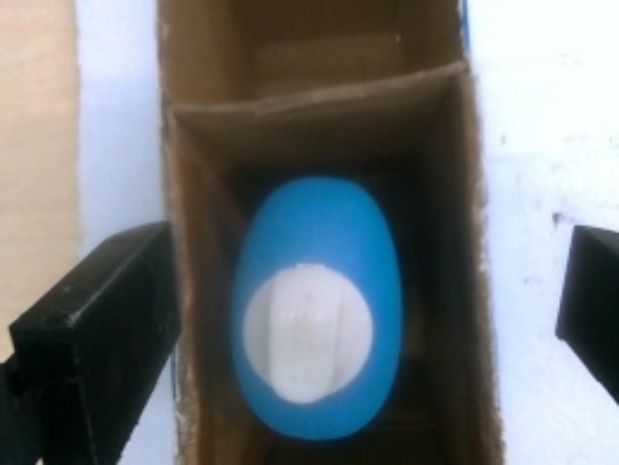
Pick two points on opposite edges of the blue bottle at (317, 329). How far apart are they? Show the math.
Real span ≈ 8.1 cm
Edge pixels: (317, 179), (317, 440)
Apparent span = 440 − 179 = 261 px
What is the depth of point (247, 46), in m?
0.31
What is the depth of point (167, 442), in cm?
32.7
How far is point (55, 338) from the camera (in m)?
0.07
